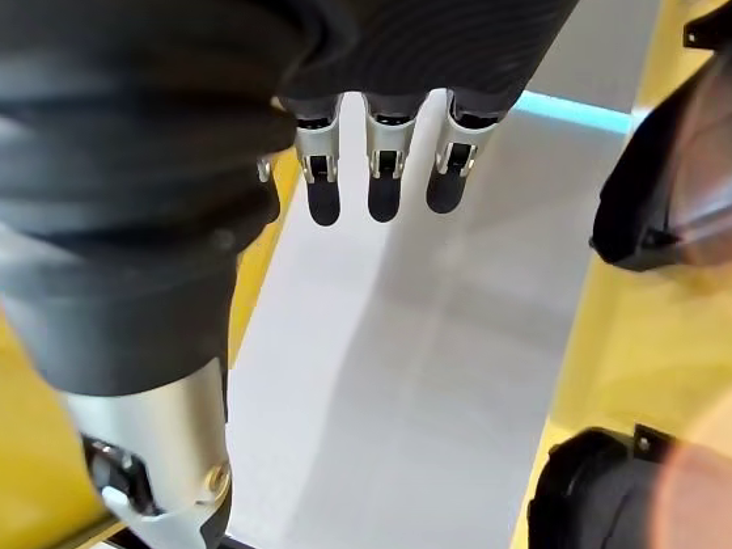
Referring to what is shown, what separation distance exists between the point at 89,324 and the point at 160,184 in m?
0.02

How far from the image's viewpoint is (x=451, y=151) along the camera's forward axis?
0.14m

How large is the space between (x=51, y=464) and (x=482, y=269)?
62.3 cm

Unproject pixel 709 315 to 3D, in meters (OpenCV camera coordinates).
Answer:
(0.206, 0.025, 0.250)

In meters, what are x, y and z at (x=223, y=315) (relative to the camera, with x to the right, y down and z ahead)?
(-0.023, 0.007, 0.068)

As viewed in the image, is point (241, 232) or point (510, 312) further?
point (510, 312)

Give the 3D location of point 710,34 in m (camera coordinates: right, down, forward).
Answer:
(0.194, -0.135, 0.235)

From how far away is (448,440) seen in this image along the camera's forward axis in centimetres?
67.1

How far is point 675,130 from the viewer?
275 mm

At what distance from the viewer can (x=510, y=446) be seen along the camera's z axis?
658 millimetres

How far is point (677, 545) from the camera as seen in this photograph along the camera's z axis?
0.21m

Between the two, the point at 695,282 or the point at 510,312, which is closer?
the point at 695,282

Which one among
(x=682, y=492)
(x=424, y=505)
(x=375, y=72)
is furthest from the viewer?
(x=424, y=505)

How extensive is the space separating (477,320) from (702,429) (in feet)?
1.52

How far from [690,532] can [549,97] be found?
0.71m

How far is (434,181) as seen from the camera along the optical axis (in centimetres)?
16.0

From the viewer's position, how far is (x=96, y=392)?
0.06 meters

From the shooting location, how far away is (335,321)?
0.73 m

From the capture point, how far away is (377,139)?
0.513 feet

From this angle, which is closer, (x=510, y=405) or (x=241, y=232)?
(x=241, y=232)

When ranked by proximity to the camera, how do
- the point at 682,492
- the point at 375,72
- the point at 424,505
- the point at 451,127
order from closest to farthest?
the point at 375,72 → the point at 451,127 → the point at 682,492 → the point at 424,505

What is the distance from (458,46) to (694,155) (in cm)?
25.0

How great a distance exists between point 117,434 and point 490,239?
707 millimetres
